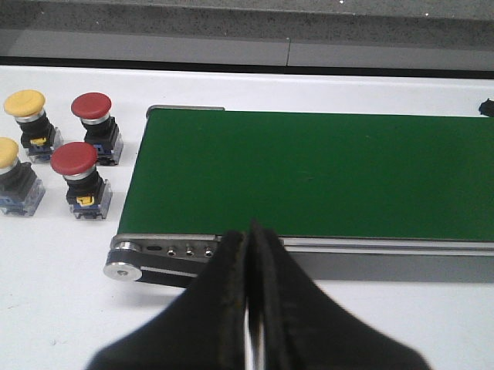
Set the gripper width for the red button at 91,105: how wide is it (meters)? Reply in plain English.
The true width of the red button at 91,105 is 0.037 m.
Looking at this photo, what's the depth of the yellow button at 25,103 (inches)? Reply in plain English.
The estimated depth of the yellow button at 25,103 from the camera is 14.8 in.
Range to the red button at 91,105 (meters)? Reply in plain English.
The red button at 91,105 is at a depth of 0.377 m.
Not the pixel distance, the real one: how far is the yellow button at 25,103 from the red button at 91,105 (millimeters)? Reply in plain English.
The red button at 91,105 lies at a distance from the yellow button at 25,103 of about 64 mm.
